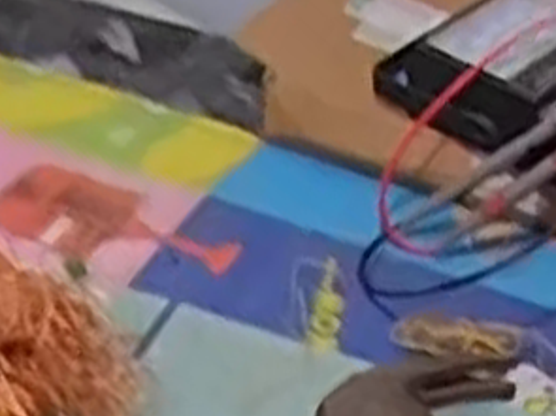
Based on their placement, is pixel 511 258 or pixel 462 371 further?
pixel 511 258

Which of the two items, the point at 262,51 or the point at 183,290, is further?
the point at 262,51

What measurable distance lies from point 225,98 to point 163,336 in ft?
0.63

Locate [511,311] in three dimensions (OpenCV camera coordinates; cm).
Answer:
(11.9, 5.3, 74.0)

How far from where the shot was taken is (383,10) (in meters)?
0.85

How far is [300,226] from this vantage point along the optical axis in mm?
776

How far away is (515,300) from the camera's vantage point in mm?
743

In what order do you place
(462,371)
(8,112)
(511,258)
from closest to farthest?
(462,371) → (511,258) → (8,112)

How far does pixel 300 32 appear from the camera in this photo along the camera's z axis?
0.82 metres

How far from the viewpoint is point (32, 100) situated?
2.842 ft

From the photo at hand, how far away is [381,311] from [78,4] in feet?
1.10

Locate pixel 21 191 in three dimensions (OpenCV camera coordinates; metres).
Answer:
(-0.135, -0.009, 0.795)

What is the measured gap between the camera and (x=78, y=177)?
806 mm

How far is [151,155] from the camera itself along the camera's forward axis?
81.7 cm

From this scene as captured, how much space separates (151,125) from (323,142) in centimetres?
10.1

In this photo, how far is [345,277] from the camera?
74.5 cm

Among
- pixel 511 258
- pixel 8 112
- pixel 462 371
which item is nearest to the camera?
pixel 462 371

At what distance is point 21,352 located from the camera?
0.65 meters

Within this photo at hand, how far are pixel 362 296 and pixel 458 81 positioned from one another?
12.1cm

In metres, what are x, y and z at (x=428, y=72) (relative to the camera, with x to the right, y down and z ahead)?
(0.080, -0.072, 0.767)

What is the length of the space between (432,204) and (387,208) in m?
0.02

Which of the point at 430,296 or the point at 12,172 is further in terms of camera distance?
the point at 12,172

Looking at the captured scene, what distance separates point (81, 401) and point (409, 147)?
0.23m
